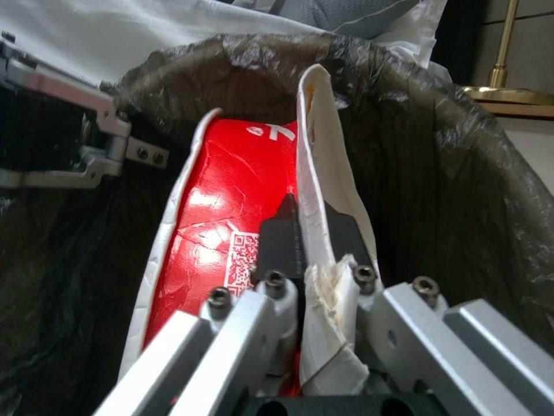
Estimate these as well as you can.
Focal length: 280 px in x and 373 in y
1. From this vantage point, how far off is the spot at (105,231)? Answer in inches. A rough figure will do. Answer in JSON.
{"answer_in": 6}
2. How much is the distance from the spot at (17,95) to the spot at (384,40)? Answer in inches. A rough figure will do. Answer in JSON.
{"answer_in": 27}
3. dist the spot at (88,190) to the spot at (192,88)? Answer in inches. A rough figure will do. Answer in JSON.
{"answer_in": 3}
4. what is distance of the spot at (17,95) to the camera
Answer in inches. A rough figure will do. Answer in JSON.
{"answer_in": 4}
